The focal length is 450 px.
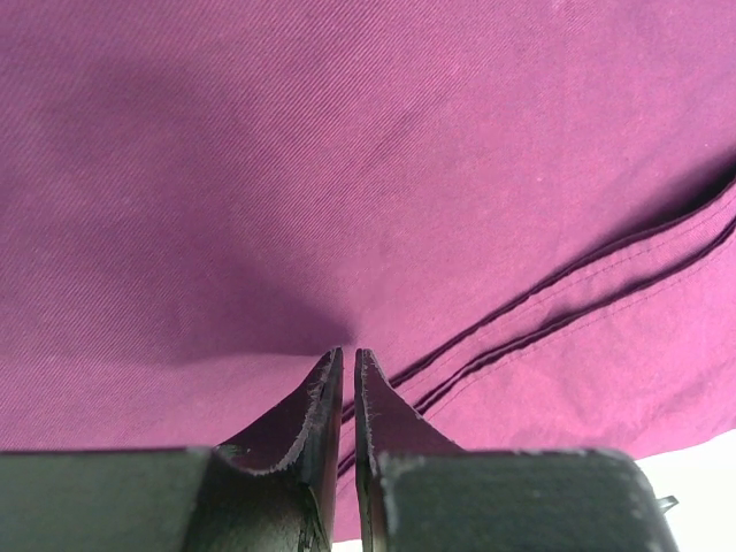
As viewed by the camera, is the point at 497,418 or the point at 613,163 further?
the point at 497,418

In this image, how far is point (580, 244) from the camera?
0.172 meters

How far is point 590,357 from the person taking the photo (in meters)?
0.189

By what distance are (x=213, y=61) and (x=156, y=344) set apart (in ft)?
0.257

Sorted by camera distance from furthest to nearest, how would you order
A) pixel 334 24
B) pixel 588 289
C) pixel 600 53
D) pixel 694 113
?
pixel 588 289 → pixel 694 113 → pixel 600 53 → pixel 334 24

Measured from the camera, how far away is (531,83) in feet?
0.388

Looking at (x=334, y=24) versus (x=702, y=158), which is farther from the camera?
(x=702, y=158)

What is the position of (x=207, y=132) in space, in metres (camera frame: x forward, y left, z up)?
(0.095, 0.036, 0.031)

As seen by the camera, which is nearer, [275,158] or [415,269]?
[275,158]

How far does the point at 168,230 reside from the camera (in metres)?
0.106

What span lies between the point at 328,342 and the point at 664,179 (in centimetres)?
13.8

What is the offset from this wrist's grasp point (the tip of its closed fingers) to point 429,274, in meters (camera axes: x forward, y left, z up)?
(0.002, -0.026, 0.026)

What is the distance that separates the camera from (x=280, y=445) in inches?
2.92

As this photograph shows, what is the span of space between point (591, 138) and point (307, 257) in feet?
0.314

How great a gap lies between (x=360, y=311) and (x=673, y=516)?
2.948ft

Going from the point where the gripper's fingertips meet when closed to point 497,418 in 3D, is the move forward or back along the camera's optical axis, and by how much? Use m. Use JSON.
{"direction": "forward", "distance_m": 0.049}

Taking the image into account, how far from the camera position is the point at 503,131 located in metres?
0.125

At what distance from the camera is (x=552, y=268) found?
17.6 centimetres

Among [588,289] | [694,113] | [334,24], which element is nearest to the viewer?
[334,24]

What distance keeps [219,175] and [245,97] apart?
0.062 feet

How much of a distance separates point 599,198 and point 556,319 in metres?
0.052

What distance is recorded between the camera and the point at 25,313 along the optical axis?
0.347ft

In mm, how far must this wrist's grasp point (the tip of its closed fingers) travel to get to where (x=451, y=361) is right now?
55

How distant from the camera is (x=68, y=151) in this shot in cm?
8.8

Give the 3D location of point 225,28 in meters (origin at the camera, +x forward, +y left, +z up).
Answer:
(0.084, 0.028, 0.048)

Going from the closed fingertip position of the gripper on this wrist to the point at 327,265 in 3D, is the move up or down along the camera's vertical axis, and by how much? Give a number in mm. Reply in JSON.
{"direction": "up", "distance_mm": 29}

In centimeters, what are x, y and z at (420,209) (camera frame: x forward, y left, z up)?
(13.1, -1.3, 2.0)
